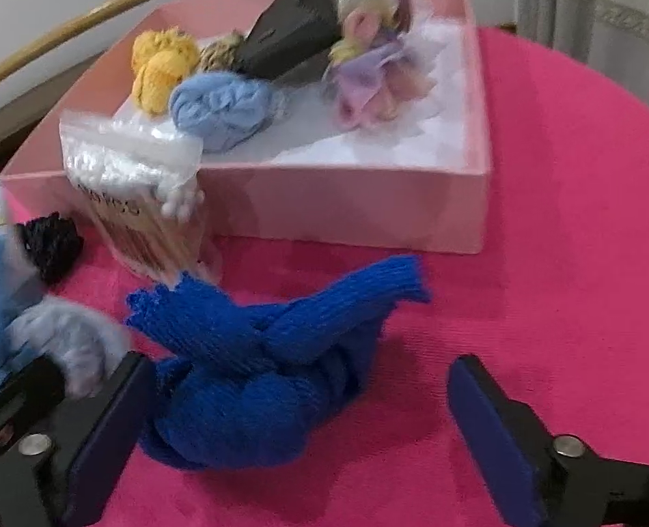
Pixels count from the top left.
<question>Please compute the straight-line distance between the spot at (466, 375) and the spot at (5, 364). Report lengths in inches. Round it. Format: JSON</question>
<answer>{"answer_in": 6}</answer>
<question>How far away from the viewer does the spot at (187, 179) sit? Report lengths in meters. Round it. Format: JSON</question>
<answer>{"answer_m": 0.13}</answer>
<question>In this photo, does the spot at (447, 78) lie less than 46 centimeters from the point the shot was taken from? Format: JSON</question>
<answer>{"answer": true}</answer>
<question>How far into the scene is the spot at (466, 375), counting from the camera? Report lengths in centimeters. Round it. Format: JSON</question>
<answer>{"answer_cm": 10}</answer>
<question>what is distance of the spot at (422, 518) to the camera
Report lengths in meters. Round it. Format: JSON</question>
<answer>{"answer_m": 0.11}</answer>
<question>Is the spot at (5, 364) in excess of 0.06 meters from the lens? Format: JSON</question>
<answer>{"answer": true}</answer>
